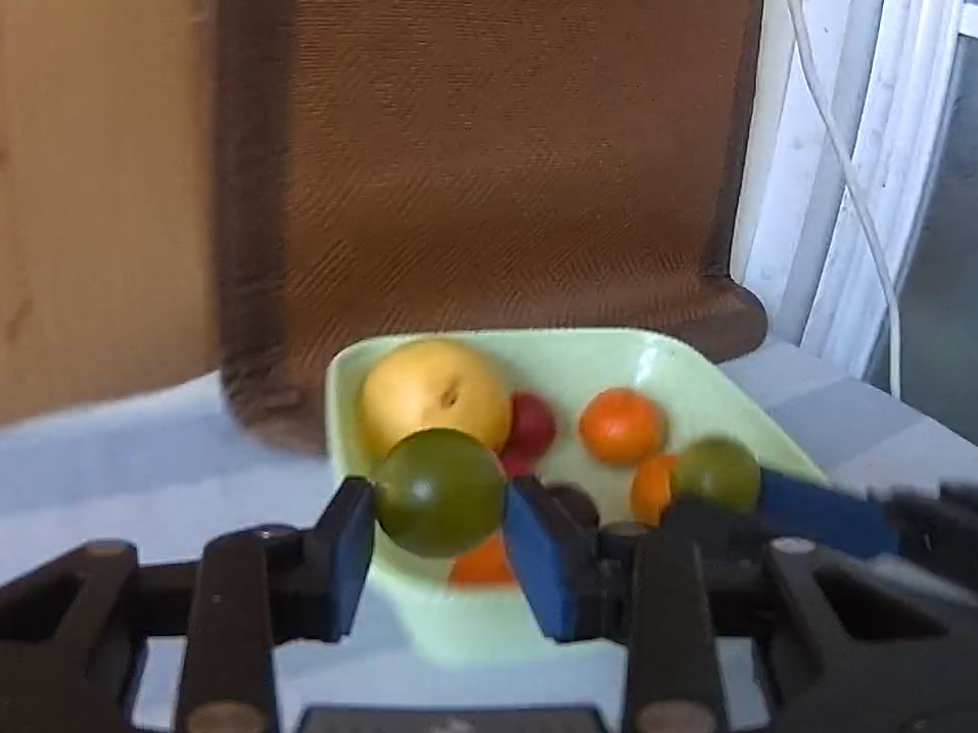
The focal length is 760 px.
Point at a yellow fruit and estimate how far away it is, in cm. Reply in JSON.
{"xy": [428, 383], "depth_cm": 30.4}
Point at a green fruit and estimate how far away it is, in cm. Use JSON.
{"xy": [439, 484], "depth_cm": 14.4}
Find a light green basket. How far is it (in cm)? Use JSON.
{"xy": [462, 627], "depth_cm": 21.7}
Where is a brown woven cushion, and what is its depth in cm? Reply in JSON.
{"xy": [484, 42], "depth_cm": 37.3}
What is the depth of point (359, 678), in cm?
23.2
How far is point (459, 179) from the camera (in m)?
0.40
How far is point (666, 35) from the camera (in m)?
0.44
